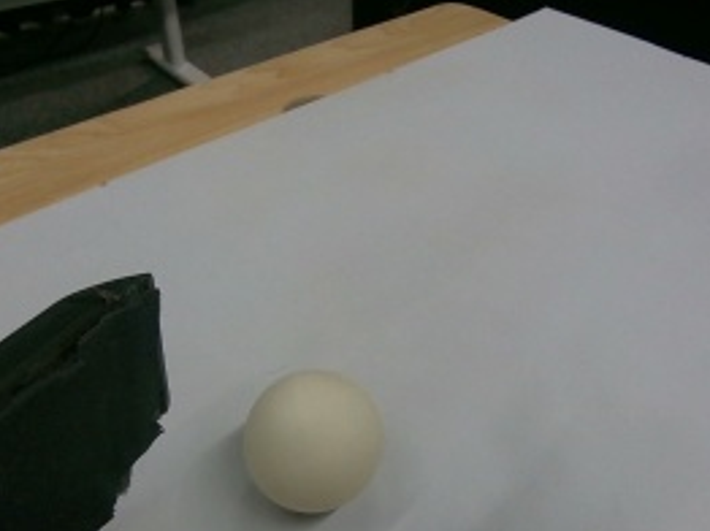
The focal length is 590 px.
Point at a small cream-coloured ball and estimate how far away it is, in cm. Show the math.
Pixel: (312, 440)
Opposite edges: (242, 442), (383, 442)
Size in pixels = 383 - 242 = 141 px
Real size: about 3.9 cm
Distance from the camera = focal length * real size / size in pixels = 590 * 3.9 / 141 = 16.3 cm
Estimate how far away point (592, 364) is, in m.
0.225
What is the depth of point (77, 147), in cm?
34.0
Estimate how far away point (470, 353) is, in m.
0.224
